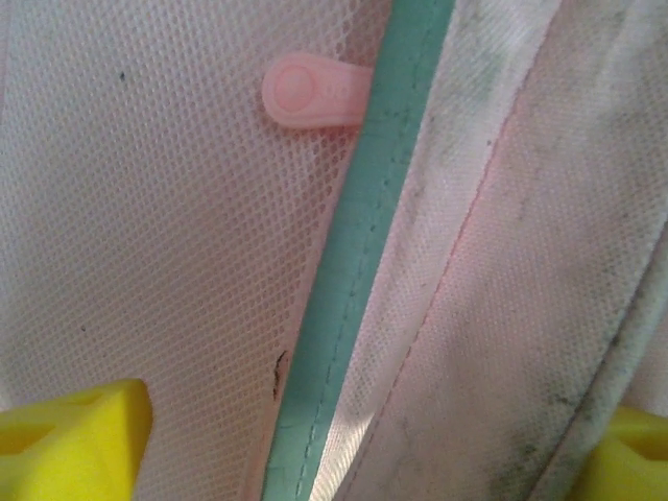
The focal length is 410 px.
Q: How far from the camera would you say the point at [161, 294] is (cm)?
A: 10.2 cm.
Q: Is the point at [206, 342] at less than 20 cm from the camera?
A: yes
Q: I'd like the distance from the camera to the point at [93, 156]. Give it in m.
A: Around 0.101 m.
